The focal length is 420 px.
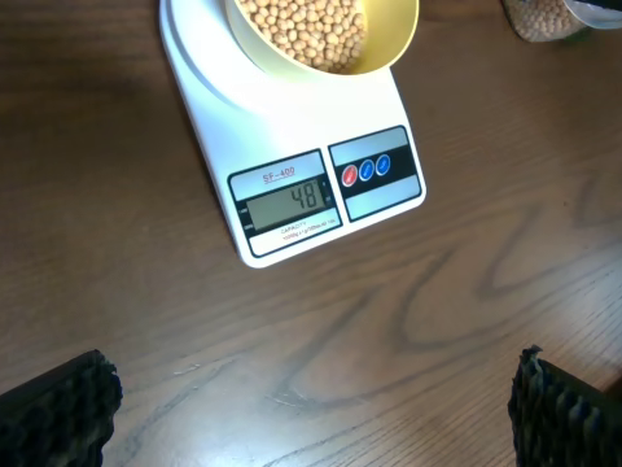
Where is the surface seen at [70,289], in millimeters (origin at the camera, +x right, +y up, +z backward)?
(-138, -32, -242)

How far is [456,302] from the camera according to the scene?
340 mm

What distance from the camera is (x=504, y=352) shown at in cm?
35.4

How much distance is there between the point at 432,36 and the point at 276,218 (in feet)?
0.733

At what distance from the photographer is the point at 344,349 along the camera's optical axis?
0.300 m

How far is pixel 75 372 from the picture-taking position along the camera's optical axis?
84 mm

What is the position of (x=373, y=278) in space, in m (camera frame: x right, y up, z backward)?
(0.047, -0.033, -0.315)

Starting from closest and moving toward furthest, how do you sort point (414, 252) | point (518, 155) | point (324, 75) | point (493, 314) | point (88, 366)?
point (88, 366)
point (324, 75)
point (414, 252)
point (493, 314)
point (518, 155)

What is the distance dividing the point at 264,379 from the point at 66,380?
0.208 meters

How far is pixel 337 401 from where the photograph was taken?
29.4 cm

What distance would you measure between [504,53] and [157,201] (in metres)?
0.342

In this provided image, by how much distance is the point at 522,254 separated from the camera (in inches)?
14.69

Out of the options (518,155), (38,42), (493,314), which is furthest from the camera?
(518,155)

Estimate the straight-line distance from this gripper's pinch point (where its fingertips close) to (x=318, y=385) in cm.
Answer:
20.7

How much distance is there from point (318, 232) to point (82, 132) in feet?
0.516

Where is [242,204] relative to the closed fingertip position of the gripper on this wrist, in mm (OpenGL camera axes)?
(-43, 52, -169)

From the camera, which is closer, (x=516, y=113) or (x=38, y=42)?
(x=38, y=42)

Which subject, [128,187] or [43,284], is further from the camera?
[128,187]

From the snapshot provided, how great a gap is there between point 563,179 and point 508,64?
0.404 feet

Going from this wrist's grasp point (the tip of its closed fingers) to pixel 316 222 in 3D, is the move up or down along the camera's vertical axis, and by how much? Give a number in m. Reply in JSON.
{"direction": "up", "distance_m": 0.041}

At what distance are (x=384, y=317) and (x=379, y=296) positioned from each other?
0.016 meters

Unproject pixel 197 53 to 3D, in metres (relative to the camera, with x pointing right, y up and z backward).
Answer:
(-0.066, 0.105, -0.246)

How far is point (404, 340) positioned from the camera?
1.047 feet

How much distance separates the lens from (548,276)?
38.2 centimetres

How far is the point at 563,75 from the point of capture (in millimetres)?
420

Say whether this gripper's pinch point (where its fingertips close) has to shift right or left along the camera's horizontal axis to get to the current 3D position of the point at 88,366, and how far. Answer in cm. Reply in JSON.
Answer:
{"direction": "left", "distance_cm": 4.8}

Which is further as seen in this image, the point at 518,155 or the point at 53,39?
the point at 518,155
